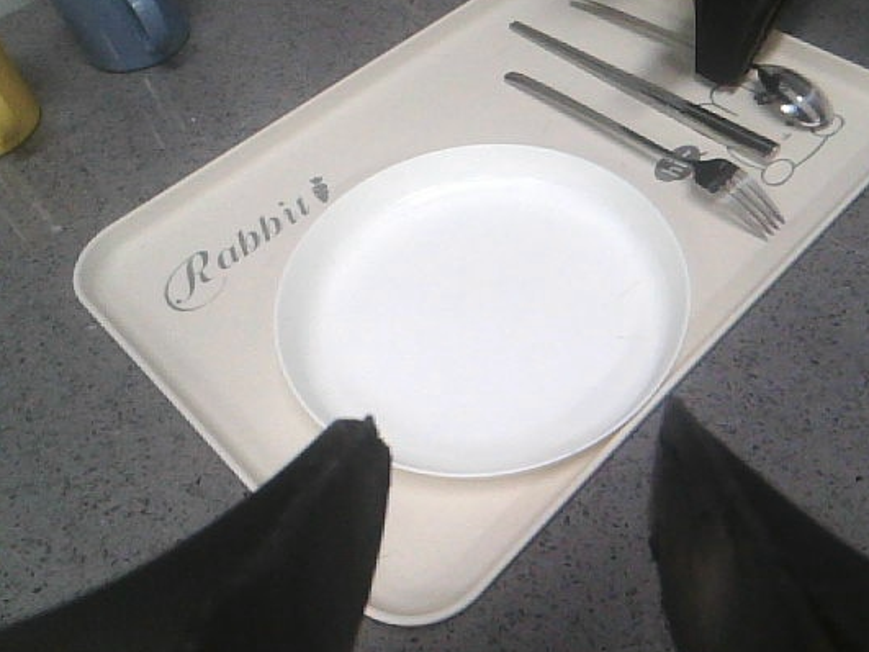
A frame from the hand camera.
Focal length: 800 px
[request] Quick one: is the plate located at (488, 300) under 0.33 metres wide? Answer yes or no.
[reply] Yes
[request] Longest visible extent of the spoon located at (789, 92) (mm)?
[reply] Roughly 52 millimetres at its longest.
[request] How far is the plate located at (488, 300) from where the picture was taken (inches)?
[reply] Looks like 14.7 inches.
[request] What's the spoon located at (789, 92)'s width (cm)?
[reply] Maybe 2.2 centimetres.
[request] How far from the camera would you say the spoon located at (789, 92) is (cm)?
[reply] Close to 44.2 centimetres.
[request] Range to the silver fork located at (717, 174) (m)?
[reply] I'd estimate 0.398 metres.
